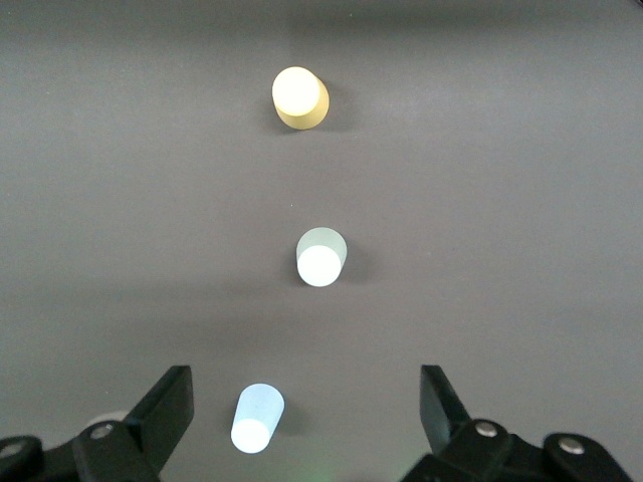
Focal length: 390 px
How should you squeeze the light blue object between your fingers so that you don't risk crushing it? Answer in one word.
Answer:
Gently
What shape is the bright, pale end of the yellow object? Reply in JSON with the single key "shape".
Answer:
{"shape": "circle"}
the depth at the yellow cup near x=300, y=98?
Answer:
46.7cm.
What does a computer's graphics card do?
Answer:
It produces the images that are shown on the screen.
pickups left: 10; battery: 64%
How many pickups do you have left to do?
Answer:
10 pickups
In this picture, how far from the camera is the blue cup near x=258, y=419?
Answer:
56.9cm.
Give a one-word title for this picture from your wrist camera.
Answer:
Pastels
